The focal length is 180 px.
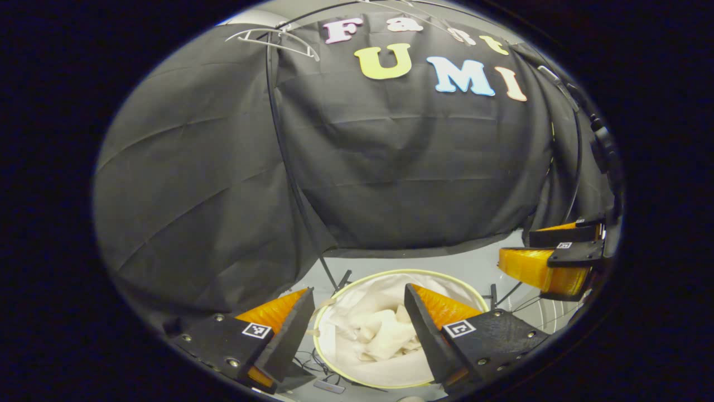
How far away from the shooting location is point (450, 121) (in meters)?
0.761

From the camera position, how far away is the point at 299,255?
1.103 metres

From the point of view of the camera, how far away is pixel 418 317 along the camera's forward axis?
10.3cm

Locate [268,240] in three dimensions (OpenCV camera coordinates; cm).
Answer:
(-49.8, 24.5, 89.0)

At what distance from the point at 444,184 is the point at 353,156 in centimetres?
55.1

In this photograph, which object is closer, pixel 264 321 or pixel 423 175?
pixel 264 321

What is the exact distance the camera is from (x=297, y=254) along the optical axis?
1087 mm

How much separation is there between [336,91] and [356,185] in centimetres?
61.9

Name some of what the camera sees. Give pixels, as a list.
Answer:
- round laundry hamper (446, 277)
- cream clothes (384, 335)

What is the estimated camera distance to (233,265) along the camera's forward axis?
2.232ft

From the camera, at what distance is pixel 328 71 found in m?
0.731

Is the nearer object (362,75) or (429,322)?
(429,322)

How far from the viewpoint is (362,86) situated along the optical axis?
753mm

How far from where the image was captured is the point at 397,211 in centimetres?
108.0

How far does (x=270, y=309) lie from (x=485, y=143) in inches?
44.69

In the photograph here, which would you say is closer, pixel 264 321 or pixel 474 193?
pixel 264 321

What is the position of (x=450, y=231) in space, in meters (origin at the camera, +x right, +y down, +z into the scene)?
(0.651, 0.239, 1.108)

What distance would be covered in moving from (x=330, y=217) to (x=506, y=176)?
121.8cm
